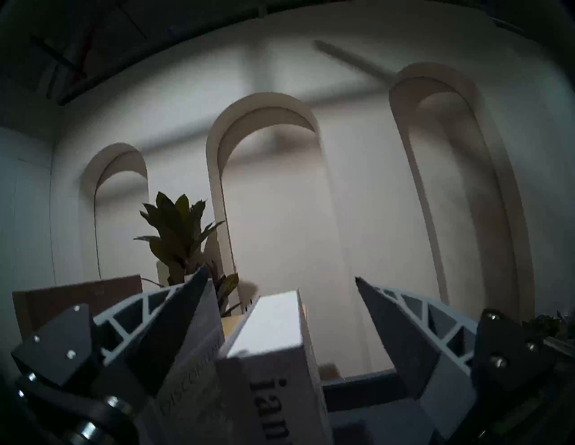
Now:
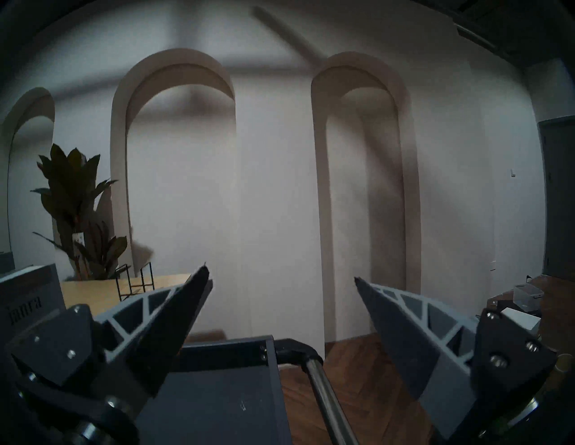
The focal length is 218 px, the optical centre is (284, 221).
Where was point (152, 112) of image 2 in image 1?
[240, 156]
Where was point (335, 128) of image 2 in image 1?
[418, 138]
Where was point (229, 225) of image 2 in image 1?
[330, 252]
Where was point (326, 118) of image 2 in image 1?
[407, 131]
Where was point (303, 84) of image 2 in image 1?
[381, 102]
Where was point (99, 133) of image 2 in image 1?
[198, 181]
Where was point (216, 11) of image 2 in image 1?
[282, 52]
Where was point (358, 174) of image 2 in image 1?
[452, 180]
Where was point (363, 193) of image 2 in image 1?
[462, 198]
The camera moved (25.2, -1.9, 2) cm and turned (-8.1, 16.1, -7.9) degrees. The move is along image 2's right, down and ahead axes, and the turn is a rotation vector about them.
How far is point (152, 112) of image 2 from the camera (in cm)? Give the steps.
In image 1: (240, 156)
Lens distortion: too large to triangulate
Estimated depth ≈ 140.7 cm
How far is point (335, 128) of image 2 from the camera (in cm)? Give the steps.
In image 1: (418, 138)
Lens distortion: too large to triangulate
Estimated depth ≈ 161.8 cm
